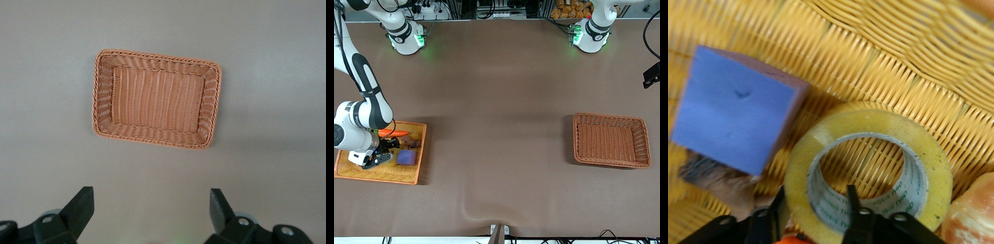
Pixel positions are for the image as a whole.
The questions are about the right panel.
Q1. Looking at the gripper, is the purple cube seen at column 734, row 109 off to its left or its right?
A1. left

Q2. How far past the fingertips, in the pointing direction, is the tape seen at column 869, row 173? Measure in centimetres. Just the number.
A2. 1.6

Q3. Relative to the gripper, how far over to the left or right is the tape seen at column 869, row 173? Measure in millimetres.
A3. right 45

